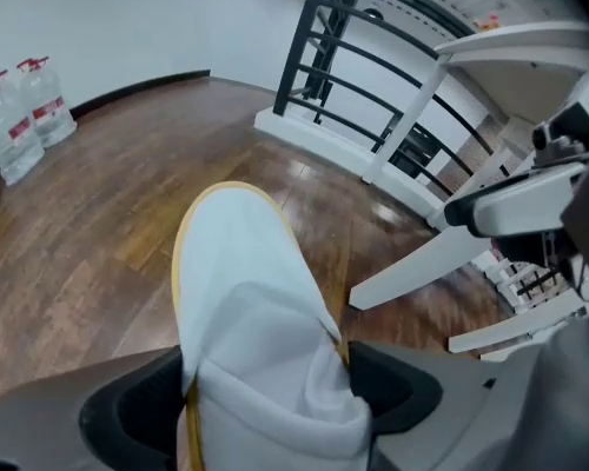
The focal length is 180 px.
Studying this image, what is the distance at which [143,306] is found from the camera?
28.7 centimetres

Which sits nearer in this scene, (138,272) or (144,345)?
(144,345)

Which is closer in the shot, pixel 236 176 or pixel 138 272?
pixel 138 272

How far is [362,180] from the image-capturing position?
42.80 inches

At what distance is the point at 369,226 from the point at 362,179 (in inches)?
17.50

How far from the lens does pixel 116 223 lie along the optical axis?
374 millimetres

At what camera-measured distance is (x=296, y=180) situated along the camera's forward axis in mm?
805

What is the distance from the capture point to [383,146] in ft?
3.216

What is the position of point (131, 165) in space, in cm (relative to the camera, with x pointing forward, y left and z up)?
(53.0, 64.6, 31.4)

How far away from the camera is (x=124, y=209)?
41.1 centimetres

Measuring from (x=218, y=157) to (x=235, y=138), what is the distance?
24.4 centimetres

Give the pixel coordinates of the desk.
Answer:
[522,44]

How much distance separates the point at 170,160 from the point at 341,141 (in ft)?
3.181

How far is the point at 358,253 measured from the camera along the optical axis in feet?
2.127

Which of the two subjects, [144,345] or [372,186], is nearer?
[144,345]

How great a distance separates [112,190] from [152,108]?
1011mm

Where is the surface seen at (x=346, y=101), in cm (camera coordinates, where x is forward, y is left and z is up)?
(370.4, -128.9, 310.9)

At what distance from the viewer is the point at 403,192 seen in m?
1.106
